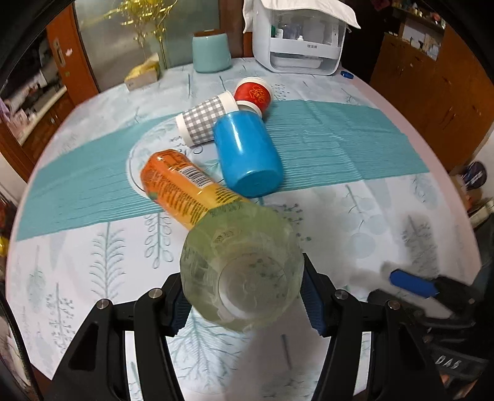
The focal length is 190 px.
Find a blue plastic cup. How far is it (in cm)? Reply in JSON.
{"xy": [249, 158], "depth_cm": 19.0}
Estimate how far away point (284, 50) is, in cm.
35.7
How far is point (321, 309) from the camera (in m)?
0.07
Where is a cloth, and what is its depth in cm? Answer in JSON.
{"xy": [362, 226], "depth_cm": 21.0}
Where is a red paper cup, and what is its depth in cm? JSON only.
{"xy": [253, 89], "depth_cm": 25.9}
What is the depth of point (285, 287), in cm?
7.2
